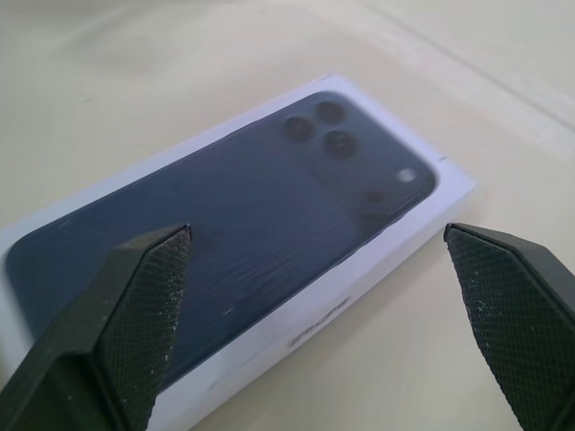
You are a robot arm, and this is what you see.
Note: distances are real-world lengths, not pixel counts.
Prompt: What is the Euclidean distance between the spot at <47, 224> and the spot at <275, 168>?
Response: approximately 0.09 m

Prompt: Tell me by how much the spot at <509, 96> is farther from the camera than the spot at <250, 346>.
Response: approximately 0.13 m

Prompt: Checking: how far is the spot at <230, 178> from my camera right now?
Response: approximately 0.16 m

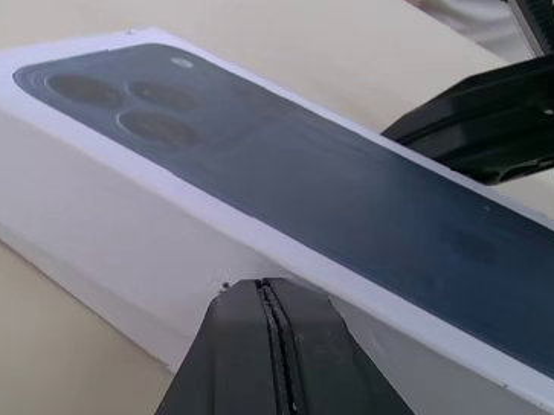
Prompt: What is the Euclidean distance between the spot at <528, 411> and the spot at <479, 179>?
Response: approximately 0.12 m

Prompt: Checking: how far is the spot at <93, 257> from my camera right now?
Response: approximately 0.12 m

